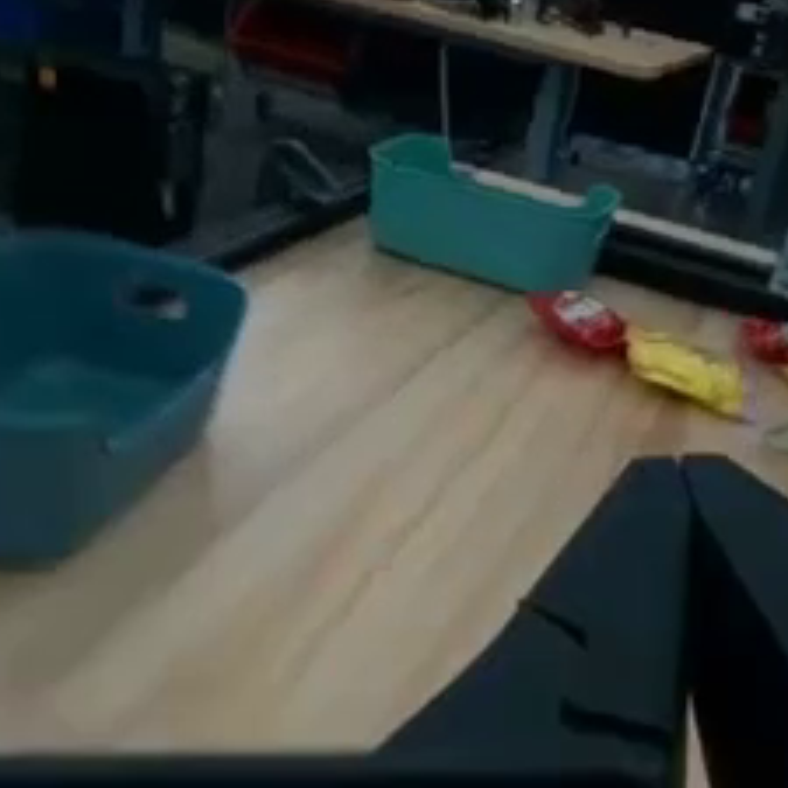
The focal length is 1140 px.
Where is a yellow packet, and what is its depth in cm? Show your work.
Position in the image: (674, 362)
Endpoints: (627, 346), (743, 396)
Apparent size = √((743 − 627)² + (396 − 346)²) = 126 px
Real size ≈ 6.9 cm
Distance = focal length × real size ÷ apparent size = 1140 × 6.9 ÷ 126 = 62.4 cm
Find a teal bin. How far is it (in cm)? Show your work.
Position in the image: (471, 229)
Endpoints: (373, 184), (595, 248)
Apparent size = √((595 − 373)² + (248 − 184)²) = 231 px
Real size ≈ 14.4 cm
Distance = focal length × real size ÷ apparent size = 1140 × 14.4 ÷ 231 = 71.1 cm
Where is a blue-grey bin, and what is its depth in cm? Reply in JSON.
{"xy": [12, 386], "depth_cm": 45.4}
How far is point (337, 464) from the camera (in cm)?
46.7
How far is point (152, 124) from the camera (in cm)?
240.3
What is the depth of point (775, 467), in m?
0.55
